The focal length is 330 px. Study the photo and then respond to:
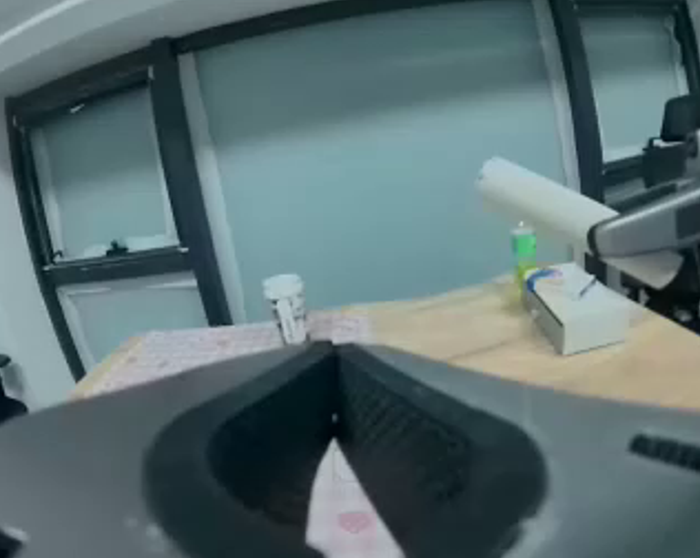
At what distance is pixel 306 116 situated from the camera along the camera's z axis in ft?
3.820

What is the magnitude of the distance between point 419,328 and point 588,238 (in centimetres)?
63.7

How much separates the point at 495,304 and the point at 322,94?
3.132ft

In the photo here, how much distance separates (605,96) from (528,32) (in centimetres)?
49.6

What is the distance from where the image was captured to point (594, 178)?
3.917 ft

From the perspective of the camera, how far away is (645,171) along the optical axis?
1261 mm

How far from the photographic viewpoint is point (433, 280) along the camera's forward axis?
1.425m

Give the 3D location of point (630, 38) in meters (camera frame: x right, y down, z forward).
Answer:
(1.402, -1.045, 1.056)

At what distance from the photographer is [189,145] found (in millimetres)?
1135

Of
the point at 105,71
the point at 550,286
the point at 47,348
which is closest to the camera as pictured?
the point at 550,286

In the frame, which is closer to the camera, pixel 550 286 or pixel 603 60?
pixel 550 286

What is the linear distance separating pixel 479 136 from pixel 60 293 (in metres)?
2.067

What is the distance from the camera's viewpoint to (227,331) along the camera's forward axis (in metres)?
0.972

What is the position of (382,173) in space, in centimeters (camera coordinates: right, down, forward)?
(12.9, -40.5, 125.4)

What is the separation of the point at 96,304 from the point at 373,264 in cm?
131.8

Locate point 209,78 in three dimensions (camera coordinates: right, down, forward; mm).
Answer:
(-571, -770, 1094)

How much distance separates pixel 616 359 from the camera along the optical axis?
532 mm

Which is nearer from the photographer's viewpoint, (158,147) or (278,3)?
(278,3)

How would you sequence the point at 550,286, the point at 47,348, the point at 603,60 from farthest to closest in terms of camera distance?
1. the point at 47,348
2. the point at 603,60
3. the point at 550,286

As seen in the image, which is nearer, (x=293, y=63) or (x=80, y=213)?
(x=293, y=63)

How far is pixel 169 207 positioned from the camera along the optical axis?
127.7cm

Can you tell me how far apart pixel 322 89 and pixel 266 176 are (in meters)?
0.409

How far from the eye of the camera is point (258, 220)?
1313 mm
